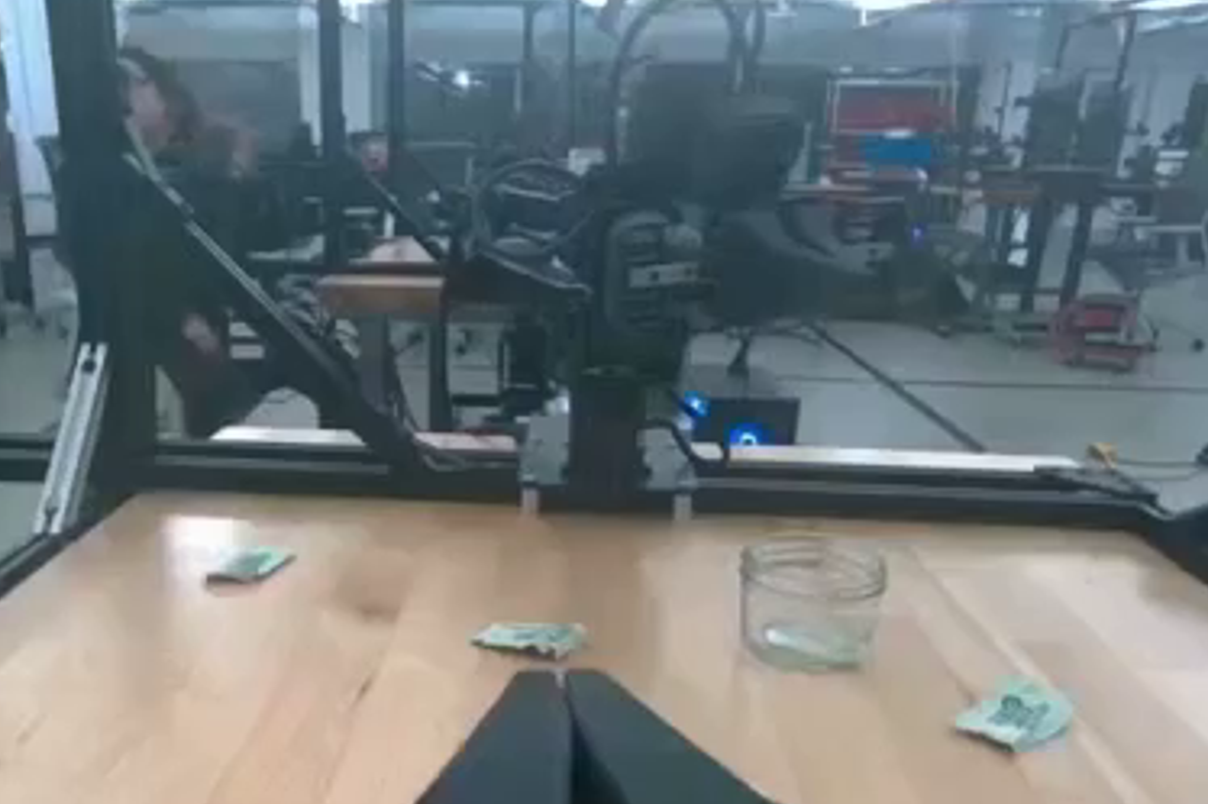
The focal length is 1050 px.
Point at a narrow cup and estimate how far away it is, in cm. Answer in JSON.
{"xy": [815, 602], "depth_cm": 51.6}
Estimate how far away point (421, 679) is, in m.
0.51
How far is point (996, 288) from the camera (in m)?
4.47
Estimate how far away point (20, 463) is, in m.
0.80
